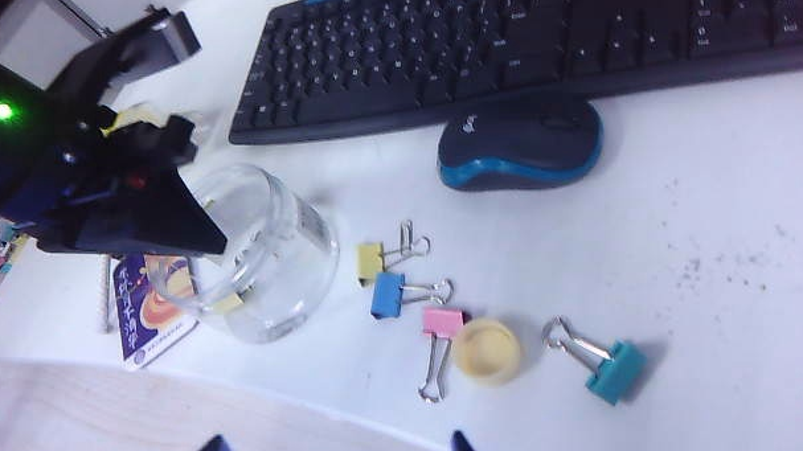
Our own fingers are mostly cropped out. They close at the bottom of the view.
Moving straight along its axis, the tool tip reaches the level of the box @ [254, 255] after 21.9 cm.
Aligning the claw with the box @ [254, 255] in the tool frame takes 8.0 cm left and 12.5 cm down.
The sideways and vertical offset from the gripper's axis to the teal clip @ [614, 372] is 9.9 cm right and 11.6 cm down.
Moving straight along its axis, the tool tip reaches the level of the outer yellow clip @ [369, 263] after 23.5 cm.
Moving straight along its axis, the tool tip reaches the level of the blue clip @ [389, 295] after 21.0 cm.
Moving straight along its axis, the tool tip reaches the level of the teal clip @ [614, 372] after 12.5 cm.
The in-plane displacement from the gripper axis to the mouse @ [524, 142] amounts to 7.2 cm right and 6.0 cm down.
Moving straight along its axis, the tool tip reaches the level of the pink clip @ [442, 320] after 18.1 cm.
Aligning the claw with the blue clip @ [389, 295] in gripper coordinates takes 0.2 cm left and 14.6 cm down.
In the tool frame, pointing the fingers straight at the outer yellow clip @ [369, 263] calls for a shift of 1.5 cm left and 14.2 cm down.
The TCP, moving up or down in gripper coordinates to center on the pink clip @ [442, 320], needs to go 13.8 cm down.
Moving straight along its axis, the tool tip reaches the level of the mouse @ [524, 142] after 23.8 cm.
